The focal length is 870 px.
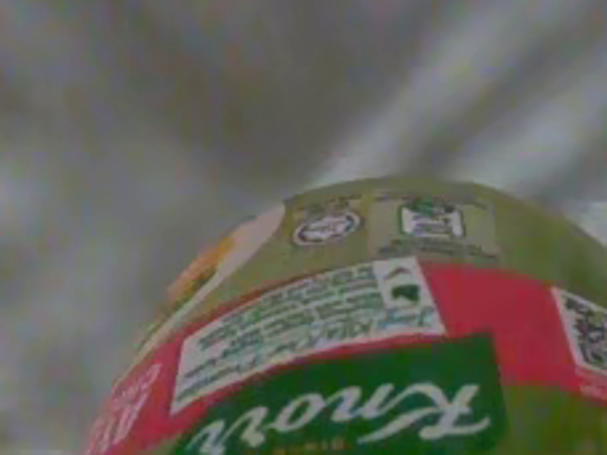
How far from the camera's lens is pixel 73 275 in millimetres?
182

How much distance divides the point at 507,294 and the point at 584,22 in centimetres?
10.1

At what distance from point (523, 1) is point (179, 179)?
7.4 centimetres

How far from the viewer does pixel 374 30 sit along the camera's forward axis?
15.9cm

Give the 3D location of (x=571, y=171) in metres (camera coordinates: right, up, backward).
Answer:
(0.051, 0.011, -0.160)

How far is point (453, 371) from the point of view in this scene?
61mm

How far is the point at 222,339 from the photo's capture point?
2.82 inches

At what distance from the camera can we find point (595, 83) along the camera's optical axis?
0.508 ft

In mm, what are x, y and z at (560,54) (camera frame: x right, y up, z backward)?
(48, 32, -155)

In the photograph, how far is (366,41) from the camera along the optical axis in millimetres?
160

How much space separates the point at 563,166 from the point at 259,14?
6.4cm

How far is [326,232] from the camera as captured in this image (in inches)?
3.12

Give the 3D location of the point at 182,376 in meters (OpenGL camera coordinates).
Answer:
(-0.009, -0.012, -0.071)

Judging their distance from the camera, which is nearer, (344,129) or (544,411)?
(544,411)

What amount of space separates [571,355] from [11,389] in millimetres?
153

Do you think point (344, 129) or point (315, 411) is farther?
point (344, 129)

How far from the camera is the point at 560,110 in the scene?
0.157 metres

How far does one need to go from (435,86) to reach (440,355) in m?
0.105

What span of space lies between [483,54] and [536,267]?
0.093 m

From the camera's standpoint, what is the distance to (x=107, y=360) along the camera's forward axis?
0.186 metres
